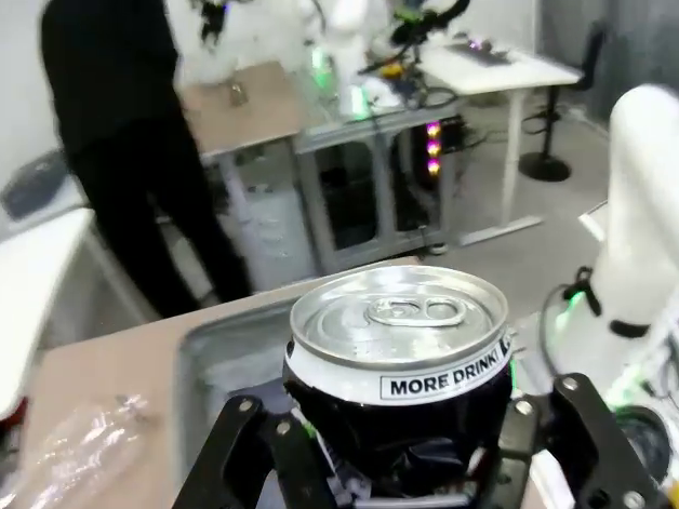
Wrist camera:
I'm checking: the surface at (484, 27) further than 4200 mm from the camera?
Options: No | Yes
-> No
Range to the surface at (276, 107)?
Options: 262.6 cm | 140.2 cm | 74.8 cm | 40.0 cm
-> 140.2 cm
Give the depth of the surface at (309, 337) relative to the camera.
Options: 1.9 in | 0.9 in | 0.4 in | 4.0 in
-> 4.0 in
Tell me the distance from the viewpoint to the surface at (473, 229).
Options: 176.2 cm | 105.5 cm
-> 176.2 cm
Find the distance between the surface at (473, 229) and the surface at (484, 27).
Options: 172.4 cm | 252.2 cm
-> 172.4 cm
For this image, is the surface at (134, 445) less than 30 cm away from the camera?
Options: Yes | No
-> No
